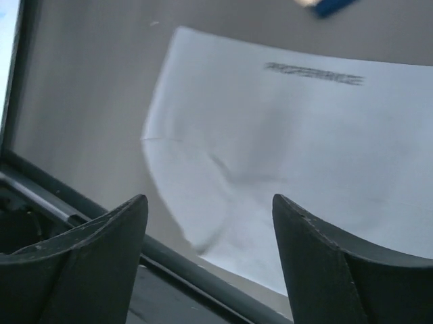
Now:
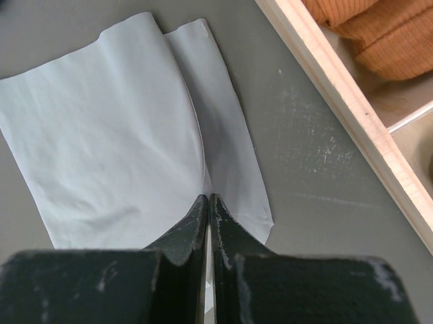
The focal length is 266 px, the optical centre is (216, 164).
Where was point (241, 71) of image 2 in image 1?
out of view
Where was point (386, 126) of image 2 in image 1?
out of view
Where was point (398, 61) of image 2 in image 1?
out of view
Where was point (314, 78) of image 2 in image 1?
out of view
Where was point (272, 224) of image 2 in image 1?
out of view
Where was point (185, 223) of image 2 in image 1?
on the gripper
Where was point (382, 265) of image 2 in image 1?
on the gripper
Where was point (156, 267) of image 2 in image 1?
on the gripper
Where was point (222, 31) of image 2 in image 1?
out of view
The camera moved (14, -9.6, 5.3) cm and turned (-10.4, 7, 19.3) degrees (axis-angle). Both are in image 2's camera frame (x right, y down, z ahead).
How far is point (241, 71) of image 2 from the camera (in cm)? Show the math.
Match in image 1: out of view, so can't triangulate
Depth by eye ≈ 14.4 cm
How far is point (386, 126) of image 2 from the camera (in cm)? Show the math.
Match in image 1: out of view, so can't triangulate
Depth by eye ≈ 9.7 cm
